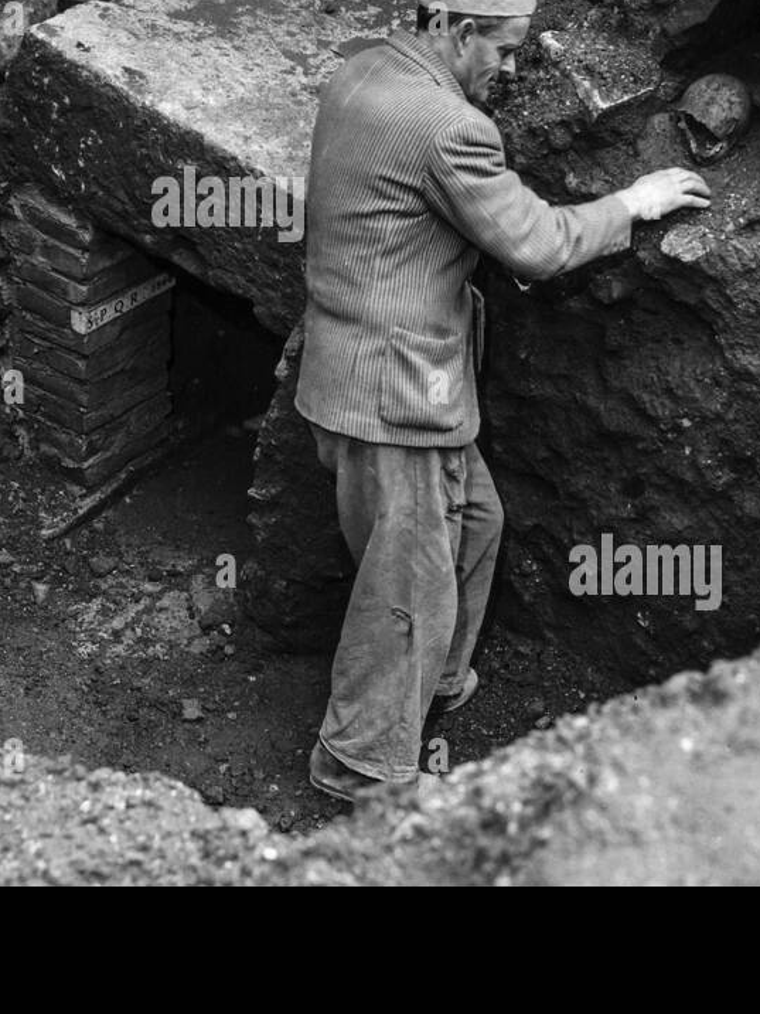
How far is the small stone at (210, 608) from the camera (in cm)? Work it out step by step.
Edges: (210, 584), (210, 631)
True span ≈ 12.6 cm
Span in pixels = 631 - 584 = 47 px
Focal length ≈ 1890 px
Depth = focal length · true span / span in pixels = 1890 · 12.6 / 47 = 506.7 cm
